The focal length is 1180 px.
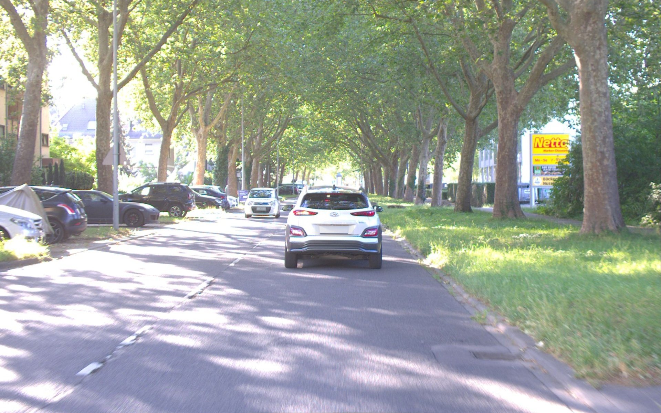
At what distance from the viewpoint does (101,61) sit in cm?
5197

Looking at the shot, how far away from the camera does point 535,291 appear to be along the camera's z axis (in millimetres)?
14713

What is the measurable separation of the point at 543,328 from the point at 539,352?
947 mm

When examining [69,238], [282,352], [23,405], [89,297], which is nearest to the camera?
[23,405]

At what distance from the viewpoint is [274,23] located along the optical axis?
59.9m

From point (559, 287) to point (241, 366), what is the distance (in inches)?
242

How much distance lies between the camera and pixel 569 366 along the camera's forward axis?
10314mm

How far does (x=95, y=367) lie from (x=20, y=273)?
11.0 m

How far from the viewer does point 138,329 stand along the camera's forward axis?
12764 millimetres

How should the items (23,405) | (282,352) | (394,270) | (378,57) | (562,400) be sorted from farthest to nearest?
(378,57)
(394,270)
(282,352)
(562,400)
(23,405)

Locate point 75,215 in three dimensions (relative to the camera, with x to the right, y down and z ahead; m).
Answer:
(-6.42, 0.35, 30.00)

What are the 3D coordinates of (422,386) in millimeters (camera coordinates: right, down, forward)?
(756, 1465, 9429)

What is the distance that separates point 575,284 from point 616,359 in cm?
595

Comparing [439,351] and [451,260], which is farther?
[451,260]

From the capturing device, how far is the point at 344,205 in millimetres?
21108

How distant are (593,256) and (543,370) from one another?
11.5 metres

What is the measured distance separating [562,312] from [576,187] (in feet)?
154

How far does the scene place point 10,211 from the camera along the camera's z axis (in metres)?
25.0

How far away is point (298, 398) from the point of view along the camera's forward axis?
29.1 ft

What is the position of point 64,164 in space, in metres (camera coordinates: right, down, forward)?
(-14.68, -2.08, 65.72)

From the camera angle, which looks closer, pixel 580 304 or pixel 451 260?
pixel 580 304

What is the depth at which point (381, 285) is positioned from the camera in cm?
1882

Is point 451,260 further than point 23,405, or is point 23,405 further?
point 451,260
